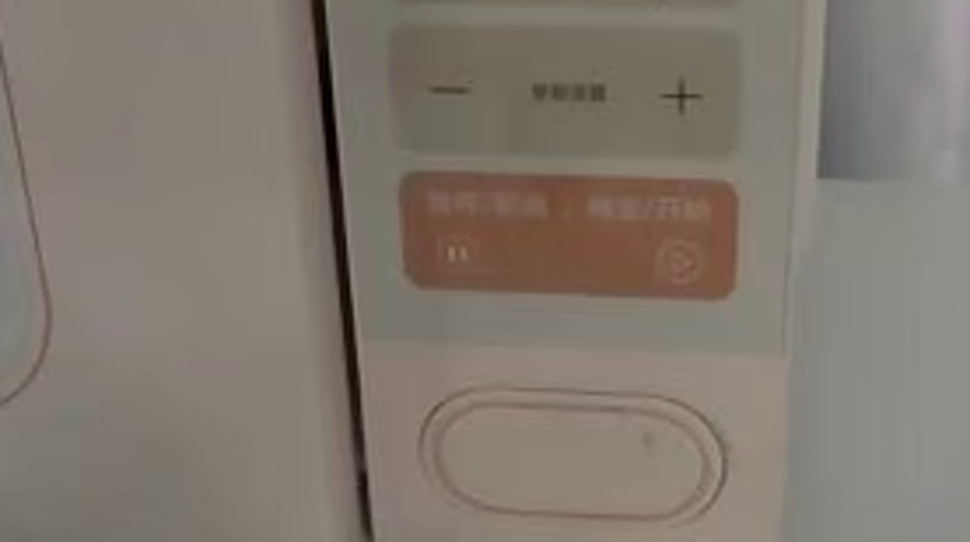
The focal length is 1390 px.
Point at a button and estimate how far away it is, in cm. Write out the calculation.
Pixel: (576, 456)
Edges: (421, 448), (722, 463)
Apparent size = √((722 - 421)² + (463 - 448)²) = 301 px
Actual size ≈ 5.7 cm
Depth = focal length · actual size / apparent size = 1390 · 5.7 / 301 = 26.3 cm
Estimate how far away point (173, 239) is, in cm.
25.2
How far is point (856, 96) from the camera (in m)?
0.55
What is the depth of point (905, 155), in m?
0.56
